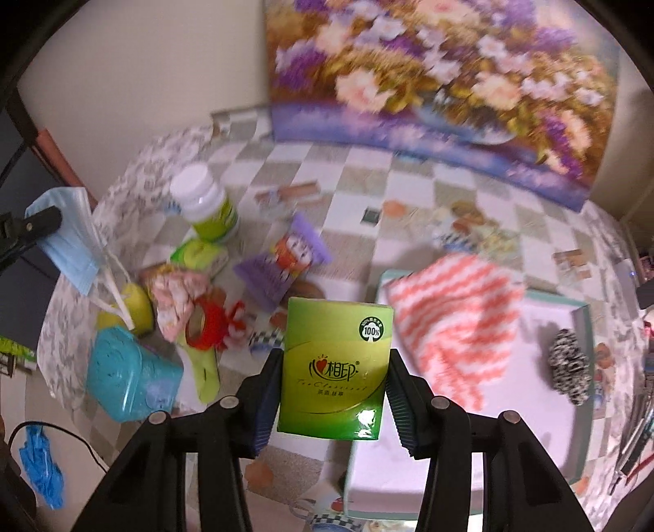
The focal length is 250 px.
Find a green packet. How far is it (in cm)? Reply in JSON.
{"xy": [334, 368], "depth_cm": 9.9}
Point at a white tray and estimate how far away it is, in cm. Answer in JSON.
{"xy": [389, 490], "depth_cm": 17.4}
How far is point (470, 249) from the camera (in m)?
0.269
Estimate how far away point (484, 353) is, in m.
0.187
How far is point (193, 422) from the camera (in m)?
0.064
